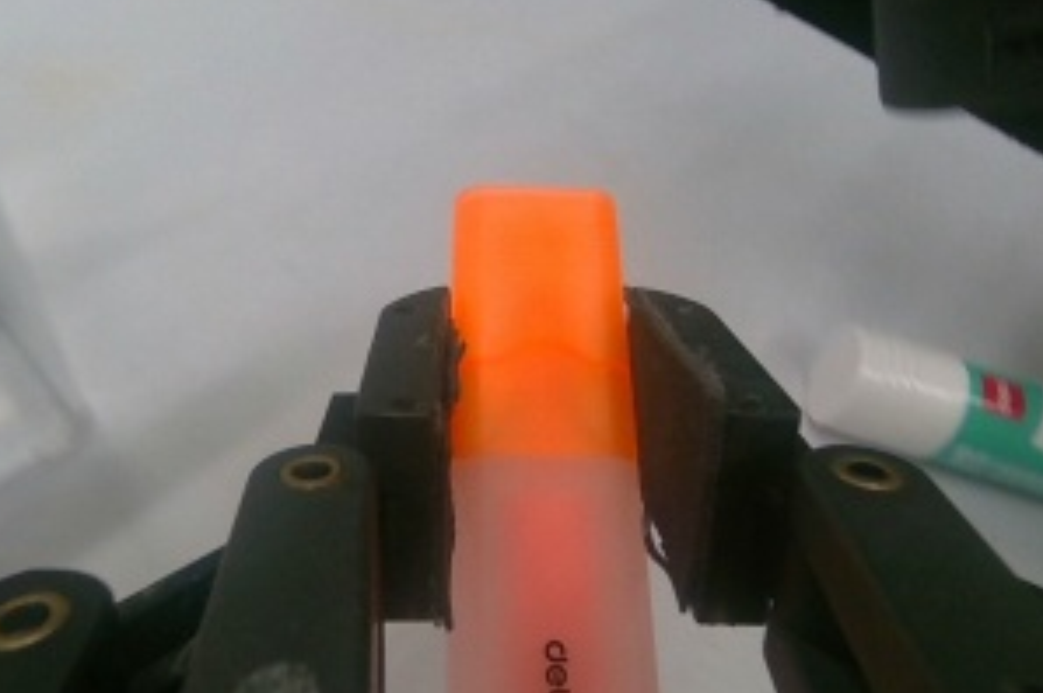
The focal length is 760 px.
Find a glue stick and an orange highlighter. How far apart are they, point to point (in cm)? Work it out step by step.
Glue stick: pixel (995, 425), depth: about 17.0 cm
Orange highlighter: pixel (551, 666), depth: about 7.5 cm
Offset across the image: about 11.3 cm
Depth offset = 17.0 - 7.5 = 9.5 cm
Total distance = sqrt(offset across the image^2 + depth offset^2) = sqrt(11.3^2 + 9.5^2) = 14.8 cm
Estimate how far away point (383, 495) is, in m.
0.076
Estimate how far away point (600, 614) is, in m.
0.077
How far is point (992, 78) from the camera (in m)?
0.128
